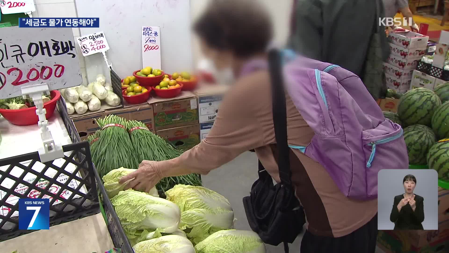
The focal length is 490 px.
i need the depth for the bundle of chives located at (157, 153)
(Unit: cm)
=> 206.3 cm
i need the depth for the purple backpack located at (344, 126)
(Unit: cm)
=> 142.5 cm
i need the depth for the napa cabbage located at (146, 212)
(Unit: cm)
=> 163.1 cm
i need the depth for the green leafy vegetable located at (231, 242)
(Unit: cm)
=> 162.1 cm
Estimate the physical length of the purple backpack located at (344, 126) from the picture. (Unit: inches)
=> 18.6 in
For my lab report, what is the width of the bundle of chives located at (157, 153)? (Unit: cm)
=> 13.8 cm
